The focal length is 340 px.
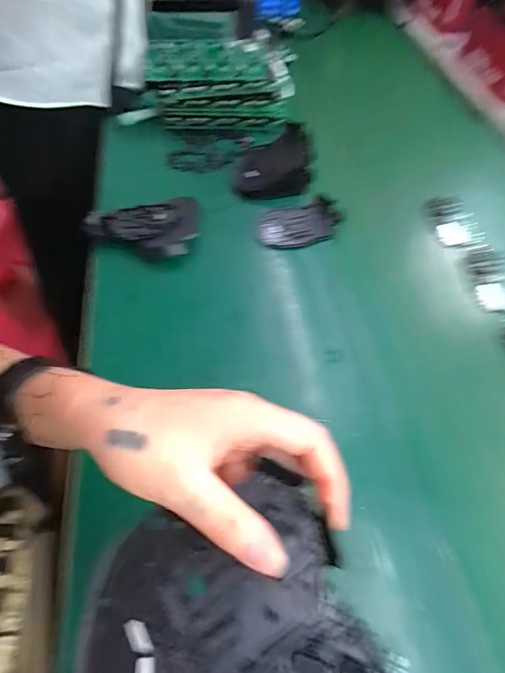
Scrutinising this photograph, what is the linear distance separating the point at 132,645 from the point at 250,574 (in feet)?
0.18

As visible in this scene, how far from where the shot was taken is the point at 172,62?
0.51m

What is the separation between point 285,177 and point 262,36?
462 mm

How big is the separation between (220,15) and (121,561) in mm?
750

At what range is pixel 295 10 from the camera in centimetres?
72.6

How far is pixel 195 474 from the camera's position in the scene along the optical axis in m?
0.16

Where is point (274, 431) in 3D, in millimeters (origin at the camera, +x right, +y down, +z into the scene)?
(11, 47, 176)

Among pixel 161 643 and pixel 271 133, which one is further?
pixel 271 133

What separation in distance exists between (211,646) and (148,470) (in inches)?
2.96

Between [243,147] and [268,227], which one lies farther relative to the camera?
[243,147]

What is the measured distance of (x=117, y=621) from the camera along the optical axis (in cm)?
15.6

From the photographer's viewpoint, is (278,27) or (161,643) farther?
(278,27)

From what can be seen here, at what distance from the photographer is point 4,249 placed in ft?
2.67

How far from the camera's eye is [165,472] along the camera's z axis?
16.3cm

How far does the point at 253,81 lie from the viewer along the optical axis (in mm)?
513

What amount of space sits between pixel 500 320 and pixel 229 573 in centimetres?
40.7

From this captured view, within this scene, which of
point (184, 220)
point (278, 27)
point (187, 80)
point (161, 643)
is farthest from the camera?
point (278, 27)

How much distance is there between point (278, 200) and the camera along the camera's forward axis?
18.55 inches

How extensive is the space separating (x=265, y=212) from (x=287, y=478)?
0.36 metres

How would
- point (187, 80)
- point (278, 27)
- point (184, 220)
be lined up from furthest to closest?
point (278, 27) > point (187, 80) > point (184, 220)

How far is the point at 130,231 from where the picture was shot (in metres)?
0.43

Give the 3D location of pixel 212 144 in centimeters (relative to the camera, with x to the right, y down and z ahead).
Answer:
(-6.4, -31.2, 53.4)

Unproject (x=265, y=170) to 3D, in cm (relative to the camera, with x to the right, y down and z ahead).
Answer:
(1.8, -23.3, 46.2)
